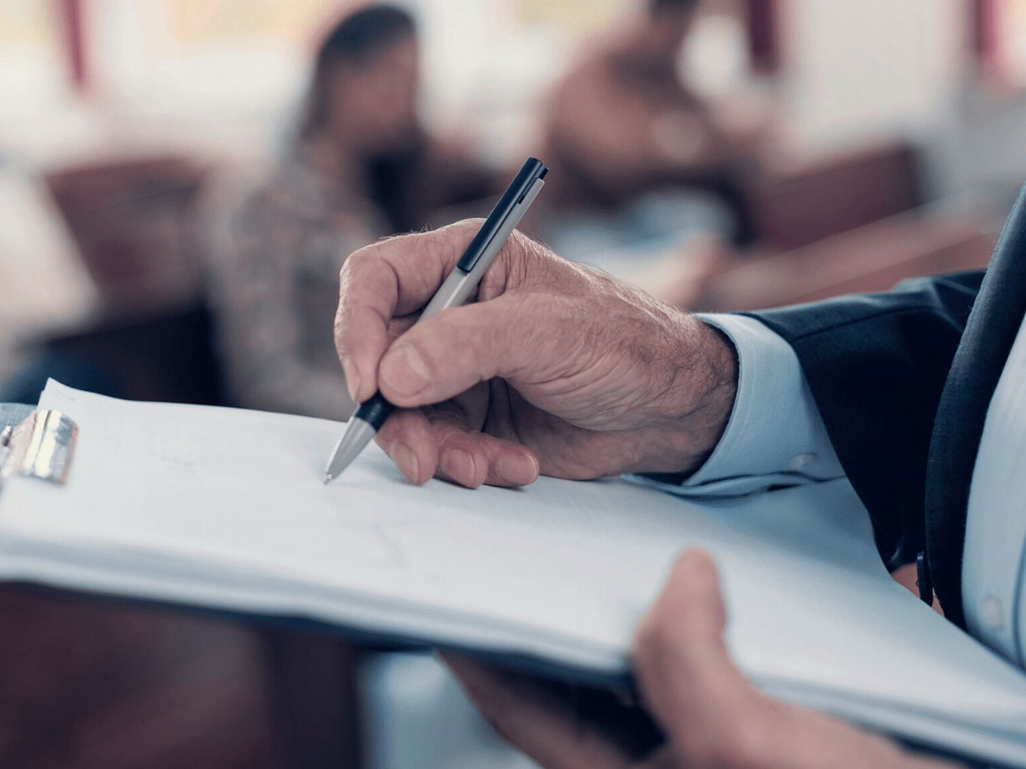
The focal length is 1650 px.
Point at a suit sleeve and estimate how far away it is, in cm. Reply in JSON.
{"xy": [882, 389], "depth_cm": 73.3}
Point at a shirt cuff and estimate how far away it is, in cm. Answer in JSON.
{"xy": [760, 423], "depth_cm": 72.4}
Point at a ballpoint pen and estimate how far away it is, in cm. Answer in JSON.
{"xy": [448, 298], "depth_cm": 67.9}
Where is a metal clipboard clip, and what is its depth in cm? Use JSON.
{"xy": [23, 451], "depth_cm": 57.1}
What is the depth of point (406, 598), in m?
0.531
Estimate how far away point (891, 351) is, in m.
0.738
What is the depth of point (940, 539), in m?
0.672
